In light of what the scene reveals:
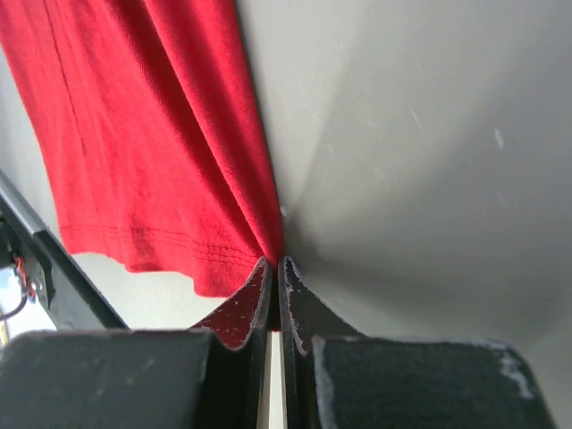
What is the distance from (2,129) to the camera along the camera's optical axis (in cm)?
36.0

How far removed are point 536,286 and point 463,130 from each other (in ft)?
0.152

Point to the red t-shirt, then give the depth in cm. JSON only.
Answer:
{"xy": [152, 135], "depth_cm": 18.3}

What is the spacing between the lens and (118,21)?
0.524 feet

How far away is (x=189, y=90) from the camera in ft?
0.471

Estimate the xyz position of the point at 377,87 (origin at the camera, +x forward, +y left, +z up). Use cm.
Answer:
(10.4, -2.7, 3.9)

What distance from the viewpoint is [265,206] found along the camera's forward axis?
0.472 ft

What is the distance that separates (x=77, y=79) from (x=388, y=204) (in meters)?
0.204

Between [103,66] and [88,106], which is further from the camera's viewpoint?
[88,106]

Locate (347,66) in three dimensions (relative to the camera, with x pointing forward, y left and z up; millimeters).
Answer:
(108, -19, 47)

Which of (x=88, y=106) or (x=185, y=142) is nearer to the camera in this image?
(x=185, y=142)

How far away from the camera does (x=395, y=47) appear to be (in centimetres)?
9.8

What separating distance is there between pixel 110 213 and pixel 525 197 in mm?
229

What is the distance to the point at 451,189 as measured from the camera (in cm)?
9.9

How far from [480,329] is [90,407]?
0.359ft

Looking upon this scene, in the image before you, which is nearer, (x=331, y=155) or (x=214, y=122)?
(x=331, y=155)

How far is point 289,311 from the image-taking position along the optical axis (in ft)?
0.295

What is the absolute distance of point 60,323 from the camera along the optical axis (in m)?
0.408
